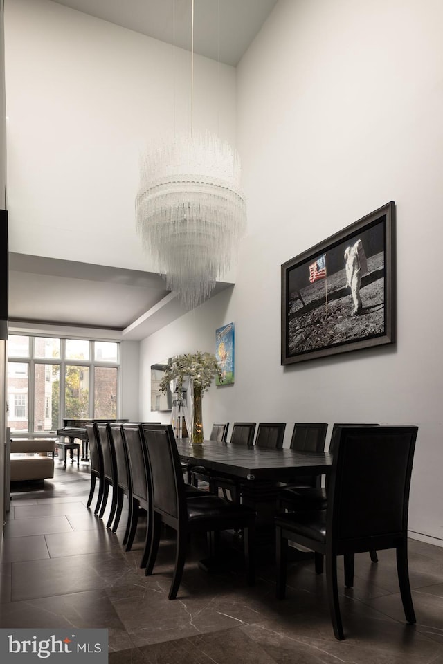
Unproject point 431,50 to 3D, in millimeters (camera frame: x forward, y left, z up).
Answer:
(4074, -1716, 2304)

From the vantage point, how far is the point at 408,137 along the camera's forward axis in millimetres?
4246

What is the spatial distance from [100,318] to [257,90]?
270 inches

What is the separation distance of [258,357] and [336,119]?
2.99 metres

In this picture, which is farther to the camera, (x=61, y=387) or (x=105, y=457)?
(x=61, y=387)

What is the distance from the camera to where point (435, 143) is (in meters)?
3.97

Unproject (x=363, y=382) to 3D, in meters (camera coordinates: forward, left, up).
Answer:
(4.61, -1.31, -0.47)

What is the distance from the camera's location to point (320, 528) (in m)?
2.20

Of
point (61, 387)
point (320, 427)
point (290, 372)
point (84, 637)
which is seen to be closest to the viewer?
point (84, 637)

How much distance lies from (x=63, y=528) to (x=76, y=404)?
908 cm

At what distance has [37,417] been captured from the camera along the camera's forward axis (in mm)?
12516

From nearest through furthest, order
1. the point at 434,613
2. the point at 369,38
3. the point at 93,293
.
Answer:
the point at 434,613 < the point at 369,38 < the point at 93,293

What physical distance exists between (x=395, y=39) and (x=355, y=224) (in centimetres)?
165

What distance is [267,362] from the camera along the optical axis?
20.8 feet

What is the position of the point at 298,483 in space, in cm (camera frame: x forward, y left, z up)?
(395, -61, -120)

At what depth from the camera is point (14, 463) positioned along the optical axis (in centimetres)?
663

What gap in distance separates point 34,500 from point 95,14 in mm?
6679

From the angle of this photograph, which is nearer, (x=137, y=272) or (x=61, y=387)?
(x=137, y=272)

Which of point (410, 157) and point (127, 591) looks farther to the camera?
point (410, 157)

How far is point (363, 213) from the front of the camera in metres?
4.76

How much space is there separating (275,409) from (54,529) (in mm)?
2934

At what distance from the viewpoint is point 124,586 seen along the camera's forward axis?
107 inches

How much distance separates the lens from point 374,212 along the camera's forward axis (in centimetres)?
455
